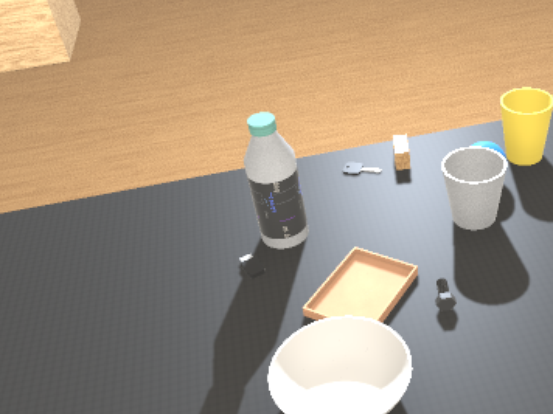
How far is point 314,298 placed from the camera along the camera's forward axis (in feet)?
2.590

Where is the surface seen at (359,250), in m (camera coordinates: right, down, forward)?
(0.097, 0.050, 0.837)

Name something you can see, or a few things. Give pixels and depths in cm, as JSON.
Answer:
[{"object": "cup", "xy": [474, 196], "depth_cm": 80.6}, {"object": "bowl", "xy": [340, 372], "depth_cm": 70.7}, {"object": "tray", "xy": [362, 287], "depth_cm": 79.8}]

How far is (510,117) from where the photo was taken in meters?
0.891

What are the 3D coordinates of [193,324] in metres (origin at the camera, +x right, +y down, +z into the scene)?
(-0.087, 0.127, 0.804)

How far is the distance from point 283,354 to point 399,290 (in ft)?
0.498

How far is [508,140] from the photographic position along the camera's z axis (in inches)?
36.22

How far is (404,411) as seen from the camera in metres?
0.662

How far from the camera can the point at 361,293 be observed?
79.1 cm

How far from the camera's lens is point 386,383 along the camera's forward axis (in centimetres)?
68.2

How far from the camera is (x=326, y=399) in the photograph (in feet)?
2.248

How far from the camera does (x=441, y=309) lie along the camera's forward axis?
0.749 m
